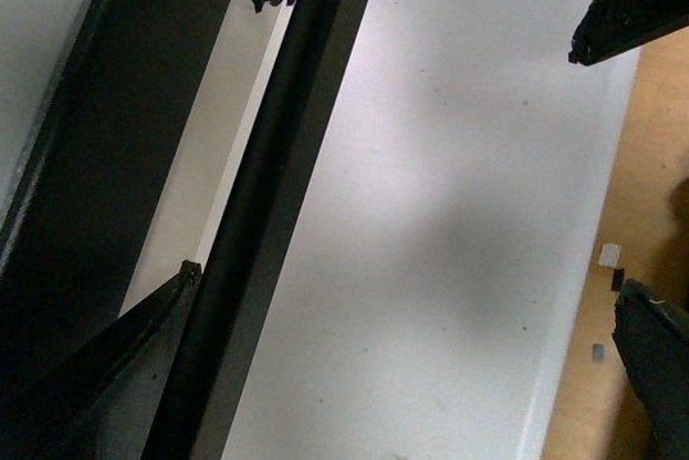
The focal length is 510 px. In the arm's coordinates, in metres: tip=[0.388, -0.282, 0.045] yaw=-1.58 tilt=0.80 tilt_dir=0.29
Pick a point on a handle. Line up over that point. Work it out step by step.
Handle: pixel (293, 148)
Where the gripper would land: (453, 283)
Offset right in the image ≈ -0.014 m
Offset up in the image ≈ 0.020 m
Image right, in the arm's axes = (cos(yaw), sin(yaw)) = (cos(-1.58), sin(-1.58)) = (-0.009, -1.000)
Image up, in the arm's axes = (-sin(yaw), cos(yaw)) = (1.000, -0.009)
Move = offset right × image right + offset up × image up = -0.014 × (-0.009, -1.000) + 0.020 × (1.000, -0.009) = (0.020, 0.014) m
New position = tip + move = (0.388, -0.282) + (0.020, 0.014) = (0.408, -0.268) m
Distance to move = √(0.020² + 0.014²) = 0.024 m
Lined up before the move (within 0.02 m)? 0.024 ≥ 0.02, so no
